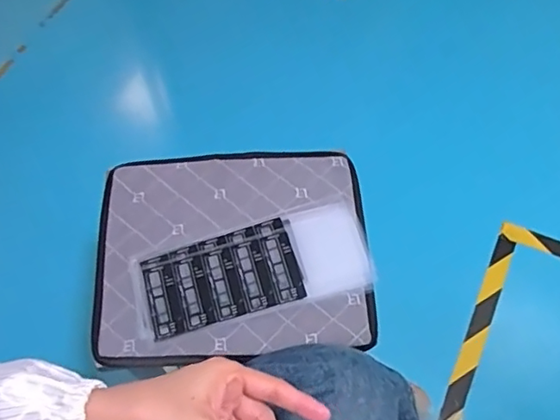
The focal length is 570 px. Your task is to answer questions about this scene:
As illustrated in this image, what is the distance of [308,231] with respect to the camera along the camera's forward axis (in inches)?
27.36

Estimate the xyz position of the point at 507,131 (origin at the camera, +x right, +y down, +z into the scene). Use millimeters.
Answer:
(868, -300, 2155)

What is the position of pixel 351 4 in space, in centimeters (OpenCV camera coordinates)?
(21.0, -59.8, 164.8)

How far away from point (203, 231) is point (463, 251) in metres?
1.868

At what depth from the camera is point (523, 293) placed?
1122mm

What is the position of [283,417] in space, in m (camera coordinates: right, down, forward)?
(0.002, 0.167, 0.455)

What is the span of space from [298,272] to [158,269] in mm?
168

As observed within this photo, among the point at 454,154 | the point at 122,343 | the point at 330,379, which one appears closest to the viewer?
the point at 330,379

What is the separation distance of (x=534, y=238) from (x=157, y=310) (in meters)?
0.834

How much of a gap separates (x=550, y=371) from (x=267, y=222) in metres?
0.691

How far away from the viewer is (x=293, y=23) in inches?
63.54

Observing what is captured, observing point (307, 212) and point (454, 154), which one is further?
point (454, 154)

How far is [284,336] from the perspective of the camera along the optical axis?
2.137 ft

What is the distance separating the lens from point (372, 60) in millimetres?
1810

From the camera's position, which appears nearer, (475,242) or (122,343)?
(122,343)

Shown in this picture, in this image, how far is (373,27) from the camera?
68.03 inches

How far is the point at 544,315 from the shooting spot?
3.631 feet

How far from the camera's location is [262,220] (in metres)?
0.704

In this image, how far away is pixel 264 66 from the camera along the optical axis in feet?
5.608

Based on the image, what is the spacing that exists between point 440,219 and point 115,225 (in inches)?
72.61

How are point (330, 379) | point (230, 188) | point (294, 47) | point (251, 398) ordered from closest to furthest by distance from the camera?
1. point (251, 398)
2. point (330, 379)
3. point (230, 188)
4. point (294, 47)

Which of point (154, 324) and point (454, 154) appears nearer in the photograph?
point (154, 324)

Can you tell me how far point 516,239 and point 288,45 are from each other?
2.880 feet
